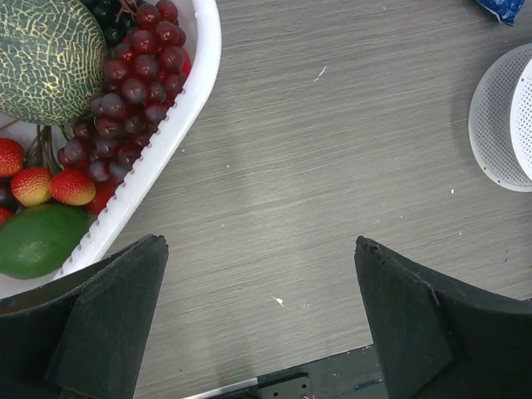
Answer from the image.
If a printer prints this photo starting from its top edge, which of the melon or the green fruit at 33,241 gets printed first?
1) the green fruit
2) the melon
=> 2)
Suppose the photo is turned upside down. Does the green fruit at 33,241 end up nearer the top than the melon?
1) no
2) yes
=> 2)
